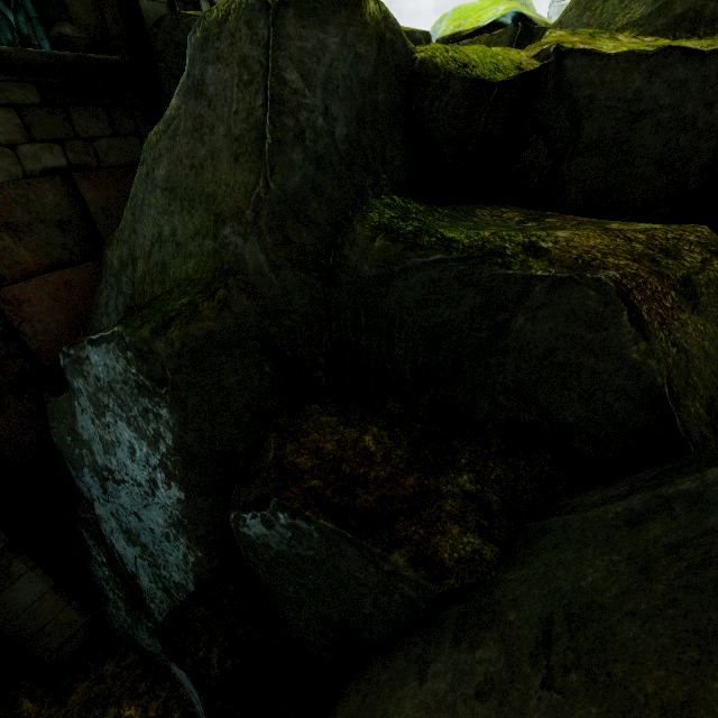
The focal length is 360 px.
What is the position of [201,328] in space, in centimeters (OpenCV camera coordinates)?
(-94, -18, 213)

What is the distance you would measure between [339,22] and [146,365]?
2275mm

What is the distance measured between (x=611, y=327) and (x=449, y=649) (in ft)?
5.26

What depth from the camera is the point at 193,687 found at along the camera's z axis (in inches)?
94.8

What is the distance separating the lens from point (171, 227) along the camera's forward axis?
2596mm

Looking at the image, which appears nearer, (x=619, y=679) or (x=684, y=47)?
(x=619, y=679)

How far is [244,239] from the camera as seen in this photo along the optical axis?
2.20 m

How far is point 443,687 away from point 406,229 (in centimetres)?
213

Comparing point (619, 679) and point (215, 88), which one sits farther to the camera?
point (215, 88)

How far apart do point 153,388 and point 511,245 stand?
225 cm

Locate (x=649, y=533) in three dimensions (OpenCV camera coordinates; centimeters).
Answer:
(89, 54, 111)

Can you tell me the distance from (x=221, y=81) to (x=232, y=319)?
1.40 metres

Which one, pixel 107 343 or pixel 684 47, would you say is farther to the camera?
pixel 684 47

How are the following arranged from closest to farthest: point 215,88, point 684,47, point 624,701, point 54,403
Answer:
point 624,701, point 215,88, point 684,47, point 54,403

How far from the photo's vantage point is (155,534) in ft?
9.96

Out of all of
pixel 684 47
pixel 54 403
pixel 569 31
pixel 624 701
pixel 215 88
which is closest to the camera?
pixel 624 701

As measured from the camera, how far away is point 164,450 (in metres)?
2.40

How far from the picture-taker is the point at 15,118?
3279mm

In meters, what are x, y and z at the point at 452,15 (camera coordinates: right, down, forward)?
(1.33, -4.90, 5.11)

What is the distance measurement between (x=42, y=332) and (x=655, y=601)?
16.3 ft

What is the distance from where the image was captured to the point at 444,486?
1860 mm

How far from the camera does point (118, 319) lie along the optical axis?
3305mm

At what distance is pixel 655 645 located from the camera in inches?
33.8
